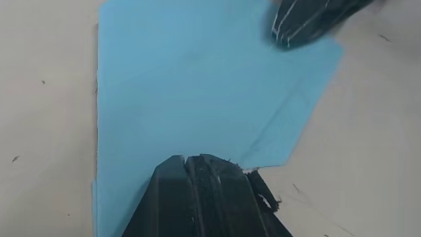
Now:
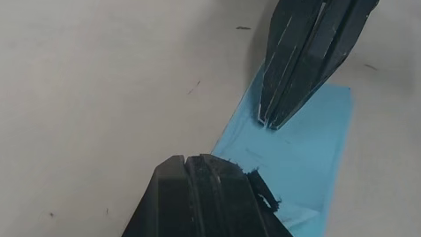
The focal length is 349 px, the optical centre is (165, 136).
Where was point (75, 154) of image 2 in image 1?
[90, 29]
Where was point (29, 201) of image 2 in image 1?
[39, 55]
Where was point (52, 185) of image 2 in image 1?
[63, 47]
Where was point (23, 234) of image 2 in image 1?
[27, 78]
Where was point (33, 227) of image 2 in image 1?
[38, 75]
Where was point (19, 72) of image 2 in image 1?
out of view
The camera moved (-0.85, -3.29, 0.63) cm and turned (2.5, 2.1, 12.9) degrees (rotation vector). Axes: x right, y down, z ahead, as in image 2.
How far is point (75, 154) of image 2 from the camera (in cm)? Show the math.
Match in image 1: (90, 29)
Lens distortion: small
Corrected for the turn = (90, 29) rotated by (-2.5, -2.1, -12.9) degrees = (57, 65)
Shift in y = 65 - 154 = -89 px
Pixels from centre = 65 - 136 = -71 px
Depth = (focal length * move down - pixels from centre * move ahead) / shift = (349 * (-3.29) - (-71) * 0.63) / (-89) = (-1148.21 - (-44.73)) / (-89) = -1103.48 / (-89) = 12.4 cm
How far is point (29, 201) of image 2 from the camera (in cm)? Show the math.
Match in image 1: (39, 55)
Lens distortion: small
Corrected for the turn = (39, 55) rotated by (-2.5, -2.1, -12.9) degrees = (12, 101)
Shift in y = 101 - 201 = -100 px
Pixels from centre = 101 - 136 = -35 px
Depth = (focal length * move down - pixels from centre * move ahead) / shift = (349 * (-3.29) - (-35) * 0.63) / (-100) = (-1148.21 - (-22.05)) / (-100) = -1126.16 / (-100) = 11.3 cm
